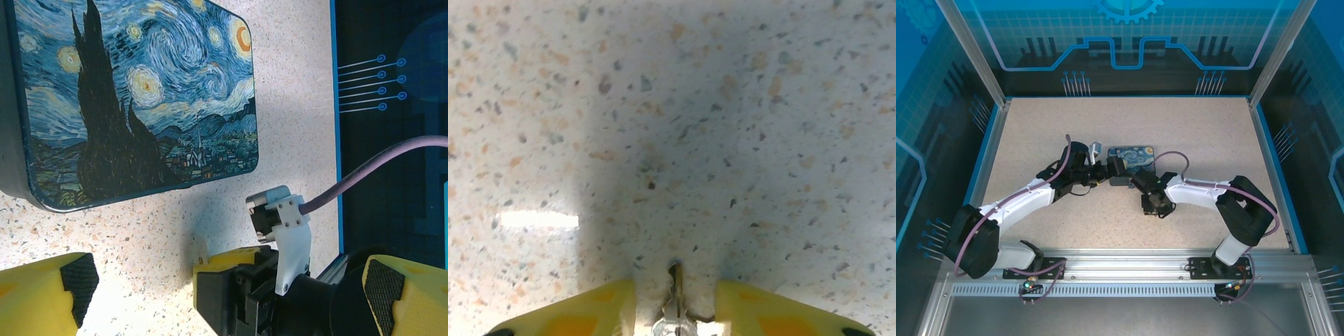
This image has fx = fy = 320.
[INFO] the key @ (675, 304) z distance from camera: 93 mm
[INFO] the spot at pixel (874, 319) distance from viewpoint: 95 mm
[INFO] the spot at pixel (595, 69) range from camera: 76 mm
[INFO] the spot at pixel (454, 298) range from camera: 96 mm
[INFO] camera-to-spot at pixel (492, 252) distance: 91 mm
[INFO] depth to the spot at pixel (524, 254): 91 mm
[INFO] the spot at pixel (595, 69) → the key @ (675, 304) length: 69 mm
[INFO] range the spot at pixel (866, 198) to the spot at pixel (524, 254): 96 mm
